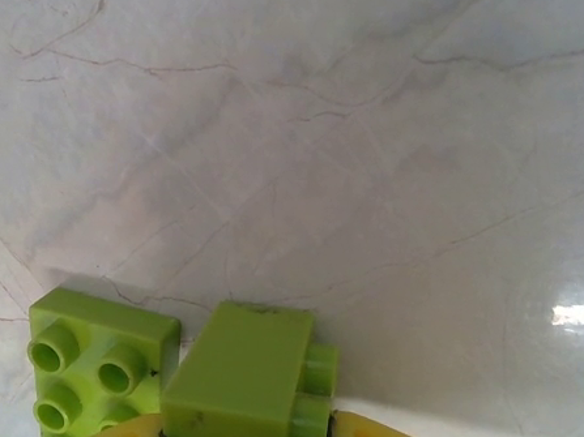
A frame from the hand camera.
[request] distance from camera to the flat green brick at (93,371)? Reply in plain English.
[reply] Along the camera's viewing axis, the flat green brick at (93,371) is 11 cm out.
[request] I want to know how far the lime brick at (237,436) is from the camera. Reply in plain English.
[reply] From where the picture was taken, the lime brick at (237,436) is about 7 cm away.
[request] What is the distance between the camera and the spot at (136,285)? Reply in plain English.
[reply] The spot at (136,285) is at a depth of 11 cm.
